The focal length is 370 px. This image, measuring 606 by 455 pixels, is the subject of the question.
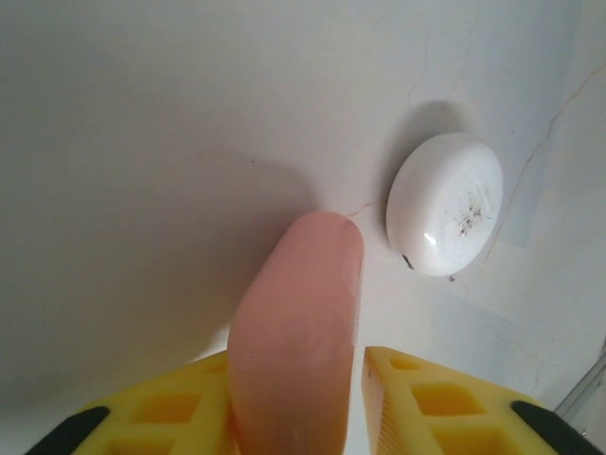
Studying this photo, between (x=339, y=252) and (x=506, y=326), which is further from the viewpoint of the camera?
(x=506, y=326)

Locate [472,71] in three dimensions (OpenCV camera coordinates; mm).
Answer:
(61, -56, 134)

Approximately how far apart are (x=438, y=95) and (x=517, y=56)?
5.2 cm

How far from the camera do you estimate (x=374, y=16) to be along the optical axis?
0.100 m

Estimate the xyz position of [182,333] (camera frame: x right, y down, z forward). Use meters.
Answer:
(-0.030, 0.026, 0.092)

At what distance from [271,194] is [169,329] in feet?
0.136

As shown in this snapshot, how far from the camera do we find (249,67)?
0.274ft

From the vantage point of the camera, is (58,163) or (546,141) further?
(546,141)

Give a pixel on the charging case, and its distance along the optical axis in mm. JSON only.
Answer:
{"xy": [445, 204], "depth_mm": 112}

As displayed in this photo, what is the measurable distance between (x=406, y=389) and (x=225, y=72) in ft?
0.239

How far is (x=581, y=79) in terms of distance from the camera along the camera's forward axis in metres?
0.192

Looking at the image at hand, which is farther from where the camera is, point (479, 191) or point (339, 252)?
point (479, 191)

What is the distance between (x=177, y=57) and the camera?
7.4cm

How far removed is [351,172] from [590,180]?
22.2 cm

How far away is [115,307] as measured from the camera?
0.264ft

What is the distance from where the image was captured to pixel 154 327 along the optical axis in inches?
3.43

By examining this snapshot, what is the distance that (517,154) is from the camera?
0.568 feet

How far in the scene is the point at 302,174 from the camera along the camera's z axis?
10.1 centimetres
